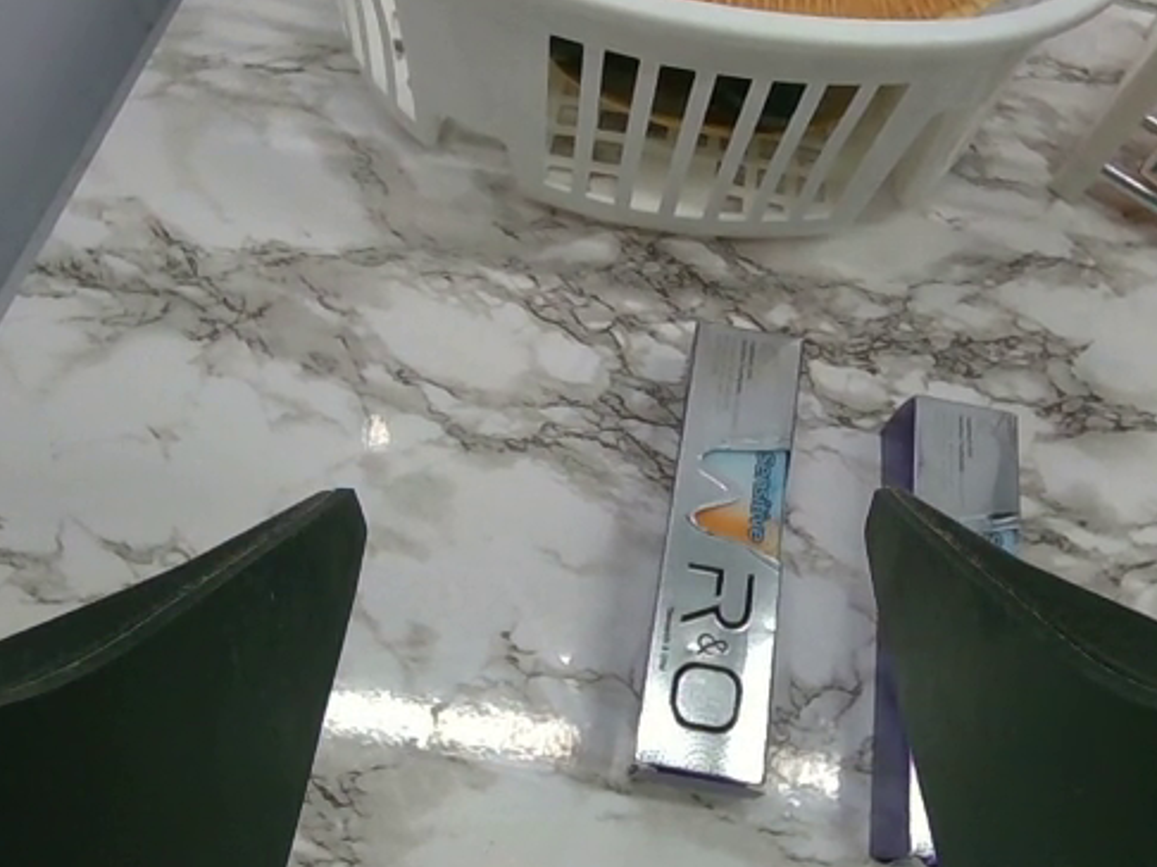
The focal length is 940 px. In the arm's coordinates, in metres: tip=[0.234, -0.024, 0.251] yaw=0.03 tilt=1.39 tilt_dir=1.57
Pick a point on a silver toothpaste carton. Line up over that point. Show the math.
Silver toothpaste carton: pixel (703, 718)
Where the gripper would land: (538, 746)
Gap right in the image: about 0.057 m
Gap up in the image: about 0.004 m
Image right, in the arm's axes = (cos(yaw), sin(yaw)) = (cos(0.03), sin(0.03)) = (1.000, 0.030)
Image up, in the arm's axes = (-sin(yaw), cos(yaw)) = (-0.030, 1.000)
Move = gap right * image right + gap up * image up = 0.057 * (1.000, 0.030) + 0.004 * (-0.030, 1.000) = (0.057, 0.006) m
New position = tip + move = (0.234, -0.024) + (0.057, 0.006) = (0.291, -0.018) m
Distance to move = sqrt(0.057^2 + 0.006^2) = 0.057 m
Already lined up (within 0.02 m)? 0.057 >= 0.02, so no
